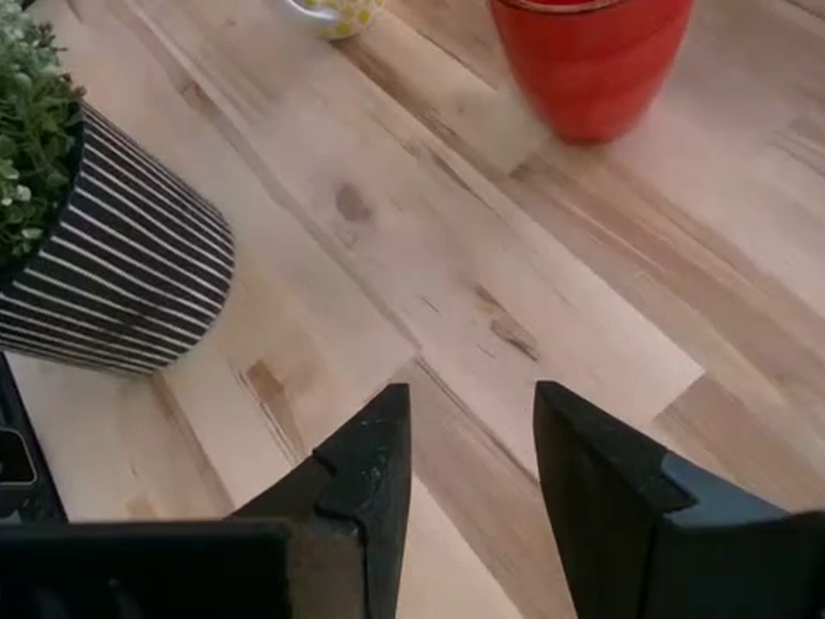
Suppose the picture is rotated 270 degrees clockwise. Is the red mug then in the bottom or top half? top
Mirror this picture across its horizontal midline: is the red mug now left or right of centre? right
